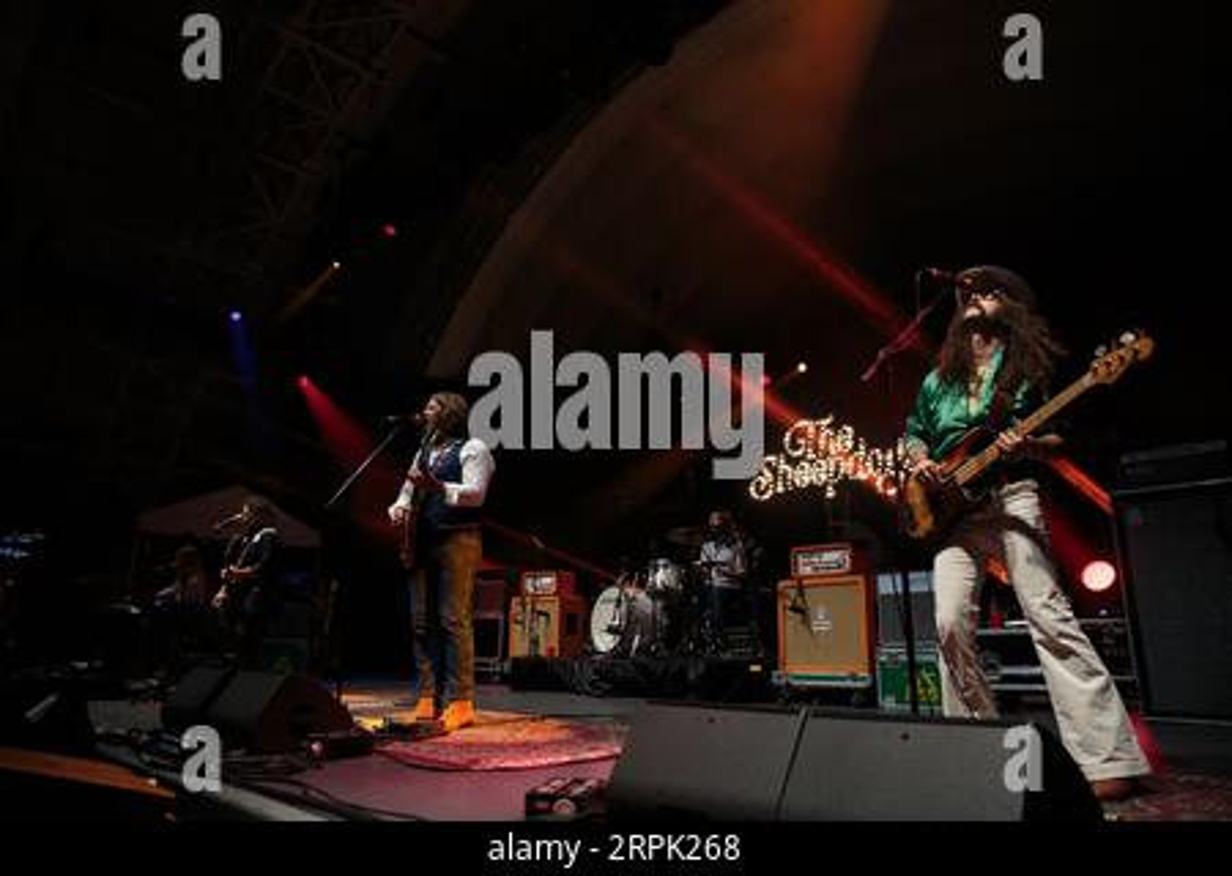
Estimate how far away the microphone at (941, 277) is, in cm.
286.0
